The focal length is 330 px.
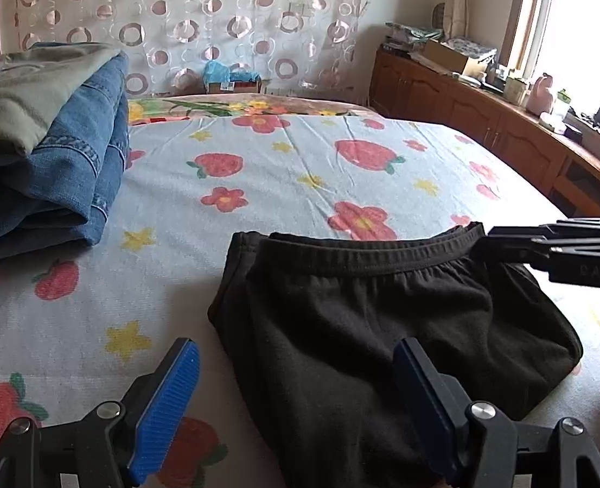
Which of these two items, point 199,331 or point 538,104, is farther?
point 538,104

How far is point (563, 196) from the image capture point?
3.493 ft

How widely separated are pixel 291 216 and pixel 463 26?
225.7 cm

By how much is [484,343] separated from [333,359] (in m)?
0.087

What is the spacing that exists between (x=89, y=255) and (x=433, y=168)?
0.361 metres

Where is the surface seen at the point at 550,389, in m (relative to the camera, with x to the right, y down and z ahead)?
(0.153, 0.085, 0.147)

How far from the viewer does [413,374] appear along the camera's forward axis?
9.2cm

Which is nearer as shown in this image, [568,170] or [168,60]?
[568,170]

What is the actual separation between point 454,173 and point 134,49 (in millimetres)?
1938

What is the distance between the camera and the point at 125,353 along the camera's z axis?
0.485 ft

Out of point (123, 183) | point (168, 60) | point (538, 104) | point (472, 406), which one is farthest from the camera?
point (168, 60)

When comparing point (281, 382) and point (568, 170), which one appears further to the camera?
point (568, 170)

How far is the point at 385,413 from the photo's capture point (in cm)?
12.5

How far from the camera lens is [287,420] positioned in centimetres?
11.6

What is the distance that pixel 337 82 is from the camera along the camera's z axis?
6.793 feet

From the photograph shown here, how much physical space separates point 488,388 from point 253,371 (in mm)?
120

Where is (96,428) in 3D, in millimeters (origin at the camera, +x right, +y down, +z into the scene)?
(-49, 44, 61)

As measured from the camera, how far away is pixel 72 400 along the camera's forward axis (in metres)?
0.121

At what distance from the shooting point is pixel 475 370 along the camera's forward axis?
0.481ft

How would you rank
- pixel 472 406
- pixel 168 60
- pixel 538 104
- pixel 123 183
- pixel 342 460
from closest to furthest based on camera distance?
pixel 472 406, pixel 342 460, pixel 123 183, pixel 538 104, pixel 168 60

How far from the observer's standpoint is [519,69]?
4.959 ft

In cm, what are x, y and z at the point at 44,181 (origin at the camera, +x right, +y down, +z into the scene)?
(-13.7, -3.6, 14.1)

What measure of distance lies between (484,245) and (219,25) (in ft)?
6.616
